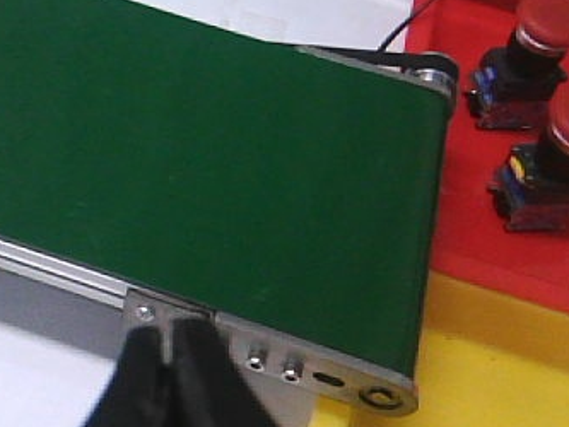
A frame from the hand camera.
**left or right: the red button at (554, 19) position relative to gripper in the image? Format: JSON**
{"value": "right"}

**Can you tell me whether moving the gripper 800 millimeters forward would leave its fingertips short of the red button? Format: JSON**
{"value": false}

